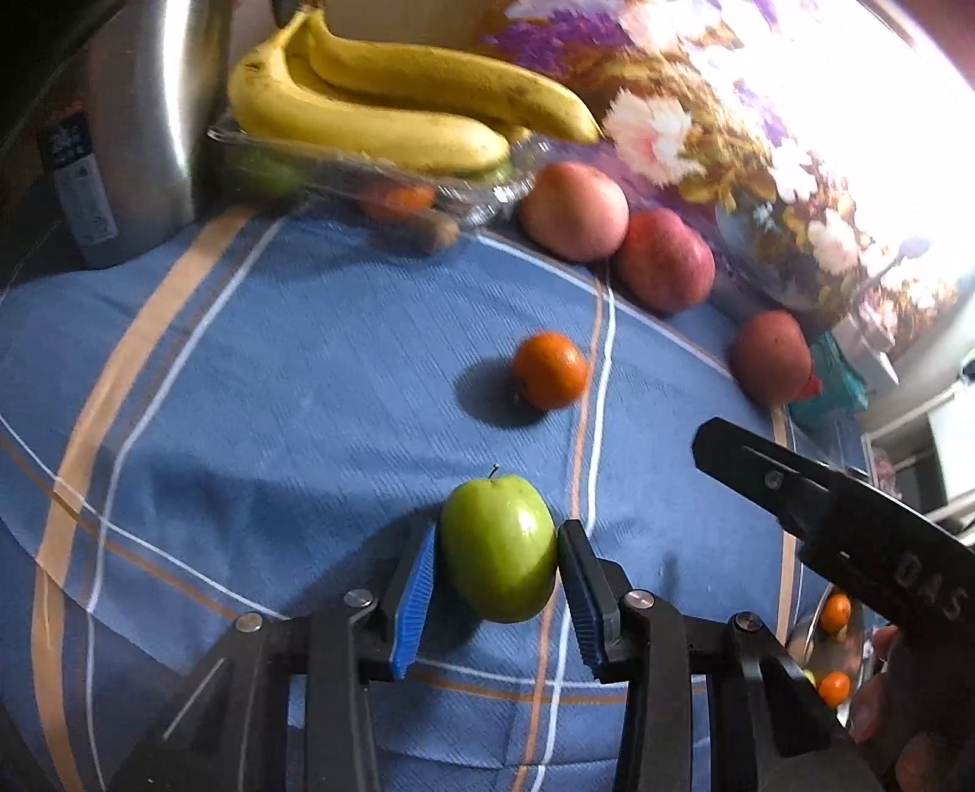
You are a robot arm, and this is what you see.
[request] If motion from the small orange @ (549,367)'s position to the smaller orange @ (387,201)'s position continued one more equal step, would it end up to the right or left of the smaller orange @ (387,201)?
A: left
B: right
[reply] A
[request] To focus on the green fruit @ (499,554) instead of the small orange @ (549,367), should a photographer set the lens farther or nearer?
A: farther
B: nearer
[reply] B
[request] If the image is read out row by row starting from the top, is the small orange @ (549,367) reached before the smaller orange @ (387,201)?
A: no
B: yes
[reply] A
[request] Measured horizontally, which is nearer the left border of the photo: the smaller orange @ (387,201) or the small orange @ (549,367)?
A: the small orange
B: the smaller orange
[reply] B
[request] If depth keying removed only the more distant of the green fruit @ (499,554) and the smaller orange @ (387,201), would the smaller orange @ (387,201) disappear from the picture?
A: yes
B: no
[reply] A
